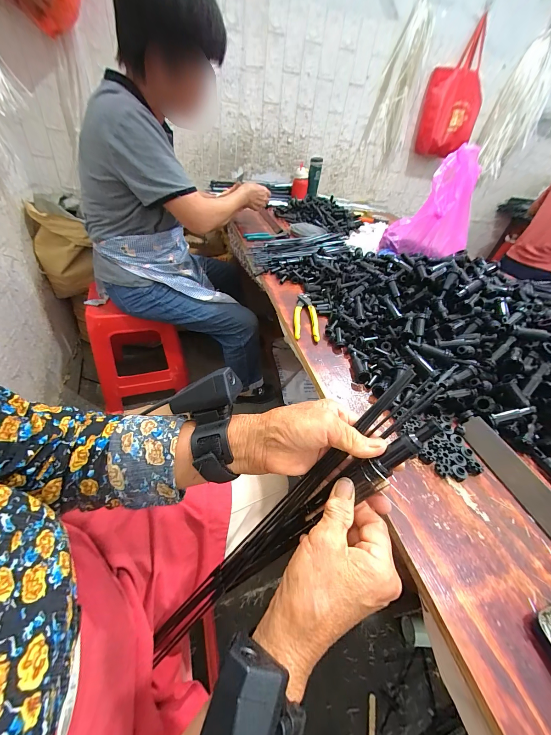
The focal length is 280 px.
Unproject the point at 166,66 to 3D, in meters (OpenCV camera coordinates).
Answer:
(-0.268, -0.741, 0.682)

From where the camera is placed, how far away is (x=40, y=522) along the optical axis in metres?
0.208

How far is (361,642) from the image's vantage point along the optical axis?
0.768m

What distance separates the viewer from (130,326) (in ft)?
3.287

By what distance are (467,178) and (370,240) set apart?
1.239ft

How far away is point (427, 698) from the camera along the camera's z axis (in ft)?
2.318

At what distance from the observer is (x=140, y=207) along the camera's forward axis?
0.753 meters

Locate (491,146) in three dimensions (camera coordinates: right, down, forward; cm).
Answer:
(117.7, -120.5, 151.0)

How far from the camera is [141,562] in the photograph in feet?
1.189

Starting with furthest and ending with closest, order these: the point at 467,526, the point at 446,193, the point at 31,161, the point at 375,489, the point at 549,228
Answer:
the point at 549,228, the point at 31,161, the point at 446,193, the point at 467,526, the point at 375,489

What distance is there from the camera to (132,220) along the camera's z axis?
0.789 metres

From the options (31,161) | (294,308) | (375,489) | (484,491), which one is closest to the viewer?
(375,489)

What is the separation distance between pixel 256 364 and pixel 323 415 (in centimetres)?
88.9

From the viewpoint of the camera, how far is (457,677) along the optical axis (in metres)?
0.268

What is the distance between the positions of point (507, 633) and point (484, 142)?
7.157 feet

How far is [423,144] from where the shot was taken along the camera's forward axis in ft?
4.812

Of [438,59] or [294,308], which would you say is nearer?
[294,308]

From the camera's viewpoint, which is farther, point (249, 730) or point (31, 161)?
point (31, 161)

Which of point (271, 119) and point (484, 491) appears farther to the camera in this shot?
point (271, 119)

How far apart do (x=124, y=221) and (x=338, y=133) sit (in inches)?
51.84

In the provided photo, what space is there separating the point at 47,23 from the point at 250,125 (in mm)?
810

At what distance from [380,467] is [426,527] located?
0.428 feet

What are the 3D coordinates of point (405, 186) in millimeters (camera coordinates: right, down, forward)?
(782, -1093, 1672)
